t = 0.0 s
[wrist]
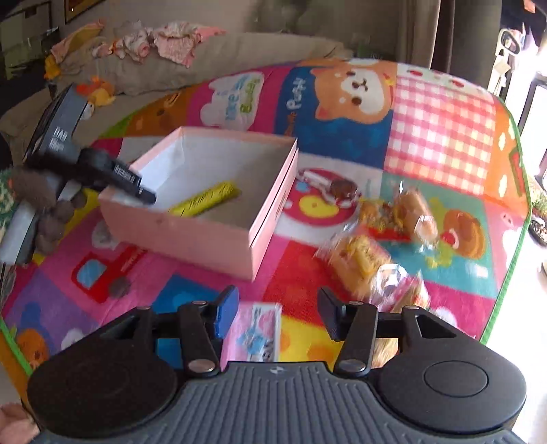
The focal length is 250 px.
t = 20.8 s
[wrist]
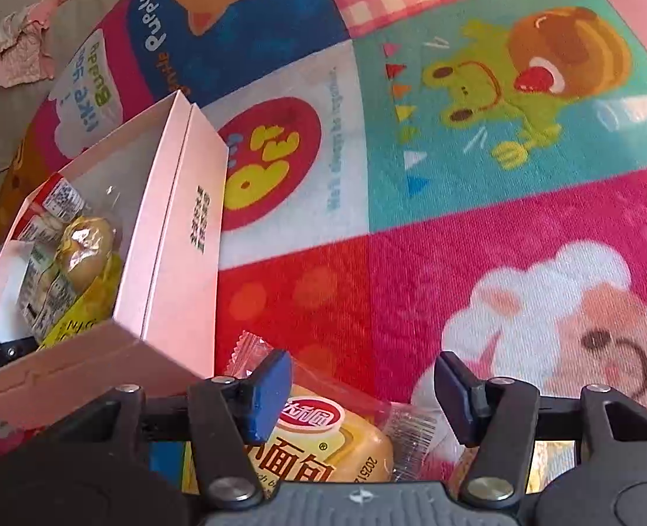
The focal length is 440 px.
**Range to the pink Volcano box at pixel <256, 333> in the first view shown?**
The image puts the pink Volcano box at pixel <256, 333> in the first view shown at a depth of 21.0 cm.

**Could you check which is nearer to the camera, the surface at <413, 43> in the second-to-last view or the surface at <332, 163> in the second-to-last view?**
Measured from the camera, the closer of the surface at <413, 43> in the second-to-last view and the surface at <332, 163> in the second-to-last view is the surface at <332, 163> in the second-to-last view.

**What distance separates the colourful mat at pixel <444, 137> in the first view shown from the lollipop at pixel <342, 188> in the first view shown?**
The real-world distance between the colourful mat at pixel <444, 137> in the first view shown and the lollipop at pixel <342, 188> in the first view shown is approximately 20.7 cm.

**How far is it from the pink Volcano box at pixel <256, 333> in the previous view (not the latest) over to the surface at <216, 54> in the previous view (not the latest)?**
The vector from the pink Volcano box at pixel <256, 333> in the previous view (not the latest) to the surface at <216, 54> in the previous view (not the latest) has a length of 116.2 cm.

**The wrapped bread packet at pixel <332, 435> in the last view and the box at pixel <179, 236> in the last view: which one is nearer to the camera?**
Of the wrapped bread packet at pixel <332, 435> in the last view and the box at pixel <179, 236> in the last view, the lower depth value goes to the wrapped bread packet.

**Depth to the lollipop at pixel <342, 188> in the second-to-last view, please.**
From the lens, the lollipop at pixel <342, 188> in the second-to-last view is about 36.9 cm away.

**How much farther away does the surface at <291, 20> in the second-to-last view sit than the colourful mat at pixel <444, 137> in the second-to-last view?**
The offset in depth of the surface at <291, 20> in the second-to-last view relative to the colourful mat at pixel <444, 137> in the second-to-last view is 50.4 cm.

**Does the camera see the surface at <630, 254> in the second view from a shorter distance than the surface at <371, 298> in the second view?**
Yes

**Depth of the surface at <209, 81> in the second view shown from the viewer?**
The image puts the surface at <209, 81> in the second view shown at a depth of 36.6 cm.

